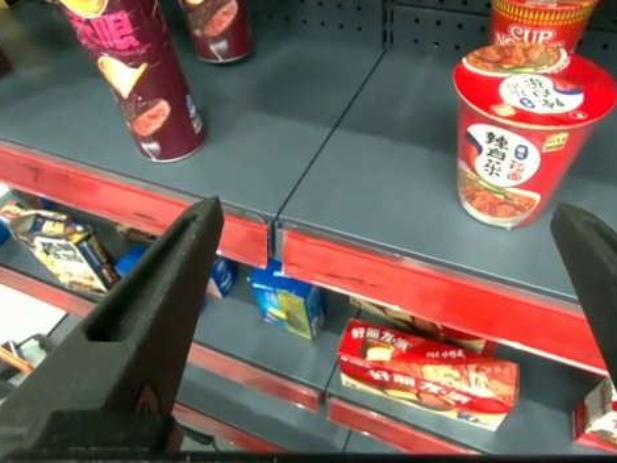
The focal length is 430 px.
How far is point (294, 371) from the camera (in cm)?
69.9
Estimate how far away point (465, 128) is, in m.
0.29
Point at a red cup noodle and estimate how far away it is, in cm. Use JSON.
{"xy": [534, 134], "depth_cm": 25.7}
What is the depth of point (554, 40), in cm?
39.0
